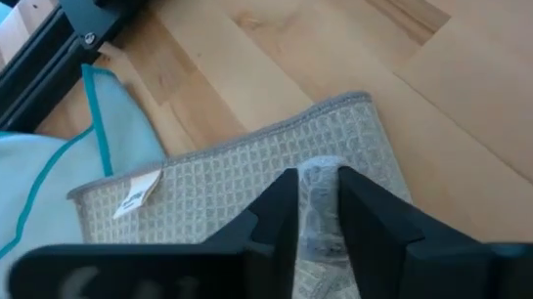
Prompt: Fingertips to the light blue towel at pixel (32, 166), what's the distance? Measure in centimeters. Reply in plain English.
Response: The straight-line distance between the gripper tips and the light blue towel at pixel (32, 166) is 28.0 centimeters.

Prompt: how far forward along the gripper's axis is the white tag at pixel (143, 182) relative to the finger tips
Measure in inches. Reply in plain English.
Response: The forward distance from the fingertips along the gripper's pointing direction to the white tag at pixel (143, 182) is 4.0 inches.

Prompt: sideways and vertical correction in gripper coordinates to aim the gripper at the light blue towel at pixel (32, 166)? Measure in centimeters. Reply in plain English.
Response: The in-plane displacement from the gripper axis to the light blue towel at pixel (32, 166) amounts to 23.0 centimeters to the left and 6.9 centimeters down.

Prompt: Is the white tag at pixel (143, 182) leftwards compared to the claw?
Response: Yes.

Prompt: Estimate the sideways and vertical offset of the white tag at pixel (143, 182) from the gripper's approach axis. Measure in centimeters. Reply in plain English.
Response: The alignment correction needed for the white tag at pixel (143, 182) in the gripper's frame is 11.3 centimeters to the left and 5.9 centimeters down.

